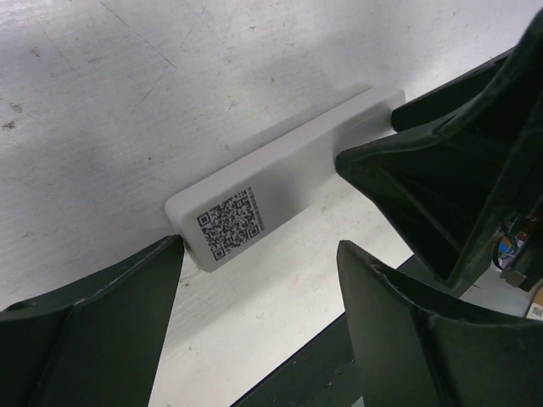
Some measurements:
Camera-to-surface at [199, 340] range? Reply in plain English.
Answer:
I'd say 0.193 m.
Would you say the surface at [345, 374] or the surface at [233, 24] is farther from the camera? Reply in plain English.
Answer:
The surface at [345, 374] is further.
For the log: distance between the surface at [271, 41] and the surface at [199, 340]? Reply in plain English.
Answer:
I'd say 0.165 m.
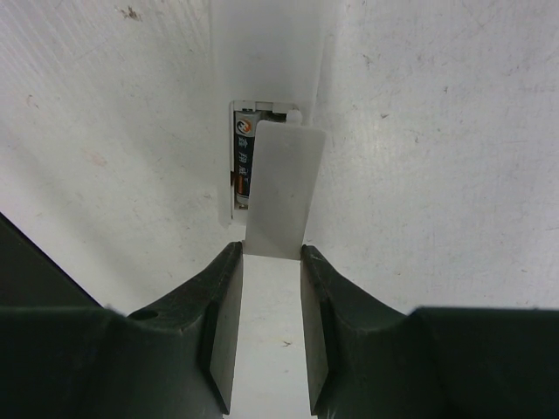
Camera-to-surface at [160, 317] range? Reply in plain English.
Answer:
I'd say 0.070 m.
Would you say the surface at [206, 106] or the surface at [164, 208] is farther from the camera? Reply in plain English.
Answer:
The surface at [164, 208] is further.
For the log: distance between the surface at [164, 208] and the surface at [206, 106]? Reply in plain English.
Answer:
I'd say 0.061 m.
